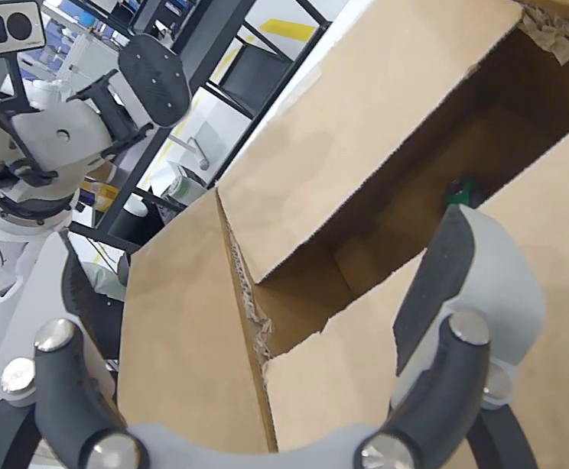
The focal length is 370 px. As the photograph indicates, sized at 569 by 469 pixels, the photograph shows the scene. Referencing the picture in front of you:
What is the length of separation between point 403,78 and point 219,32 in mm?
577

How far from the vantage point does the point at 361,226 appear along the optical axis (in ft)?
1.281

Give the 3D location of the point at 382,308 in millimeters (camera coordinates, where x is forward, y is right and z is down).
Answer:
(181, 47, 35)

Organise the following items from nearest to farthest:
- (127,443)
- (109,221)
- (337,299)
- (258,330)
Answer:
(127,443) → (258,330) → (337,299) → (109,221)

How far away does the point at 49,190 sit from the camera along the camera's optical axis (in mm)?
246

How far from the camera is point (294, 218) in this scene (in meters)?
0.252

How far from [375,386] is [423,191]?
226 mm

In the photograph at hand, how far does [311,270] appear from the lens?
1.133 feet

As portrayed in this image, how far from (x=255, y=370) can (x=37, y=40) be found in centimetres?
27.5

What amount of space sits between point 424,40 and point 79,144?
0.745ft

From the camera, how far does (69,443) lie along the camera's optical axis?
6.5cm

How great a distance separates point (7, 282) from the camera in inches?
13.62

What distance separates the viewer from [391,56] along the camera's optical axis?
0.228 m

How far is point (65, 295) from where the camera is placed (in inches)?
3.28

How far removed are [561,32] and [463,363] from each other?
0.577 ft

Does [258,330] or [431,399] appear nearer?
[431,399]

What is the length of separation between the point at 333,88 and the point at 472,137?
15.1 cm

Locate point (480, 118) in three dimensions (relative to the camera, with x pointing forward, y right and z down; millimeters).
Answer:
(324, 178, -103)

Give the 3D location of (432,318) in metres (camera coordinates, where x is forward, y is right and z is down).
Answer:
(0.077, 0.030, 0.017)

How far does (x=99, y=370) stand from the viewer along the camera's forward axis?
7.6 cm

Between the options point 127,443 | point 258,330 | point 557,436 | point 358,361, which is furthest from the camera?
point 258,330

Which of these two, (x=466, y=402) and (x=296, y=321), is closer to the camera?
(x=466, y=402)

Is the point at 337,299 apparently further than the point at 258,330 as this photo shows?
Yes
